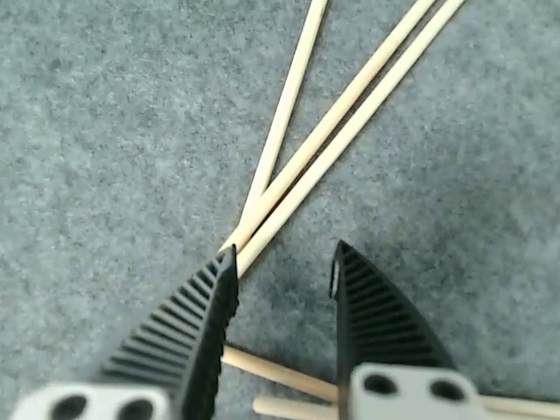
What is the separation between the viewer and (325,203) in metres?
0.154

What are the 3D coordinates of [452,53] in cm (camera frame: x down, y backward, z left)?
(-6.4, -15.8, -6.9)

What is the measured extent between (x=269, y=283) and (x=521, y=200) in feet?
0.333

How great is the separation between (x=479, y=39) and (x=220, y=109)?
107 millimetres

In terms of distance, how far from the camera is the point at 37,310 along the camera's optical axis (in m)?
0.154

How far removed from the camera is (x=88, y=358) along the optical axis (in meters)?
0.152

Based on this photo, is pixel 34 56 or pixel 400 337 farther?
pixel 34 56

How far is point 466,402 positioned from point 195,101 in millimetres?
135

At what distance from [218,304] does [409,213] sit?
0.282ft

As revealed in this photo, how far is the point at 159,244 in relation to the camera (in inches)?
6.13

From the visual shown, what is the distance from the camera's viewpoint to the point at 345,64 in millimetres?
158

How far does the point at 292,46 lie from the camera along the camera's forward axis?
159mm

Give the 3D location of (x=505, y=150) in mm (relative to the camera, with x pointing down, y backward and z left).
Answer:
(-24, -154, -88)

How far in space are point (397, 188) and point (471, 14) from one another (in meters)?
0.077

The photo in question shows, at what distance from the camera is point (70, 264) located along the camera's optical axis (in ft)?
0.509

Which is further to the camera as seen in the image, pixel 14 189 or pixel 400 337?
pixel 14 189

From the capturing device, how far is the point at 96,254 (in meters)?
0.155

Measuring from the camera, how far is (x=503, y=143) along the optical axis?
15.4 cm

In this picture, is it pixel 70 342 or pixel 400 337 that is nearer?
pixel 400 337

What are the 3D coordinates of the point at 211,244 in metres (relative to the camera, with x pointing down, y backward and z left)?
(0.012, -0.155, 0.027)

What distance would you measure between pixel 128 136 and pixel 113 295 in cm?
6.3
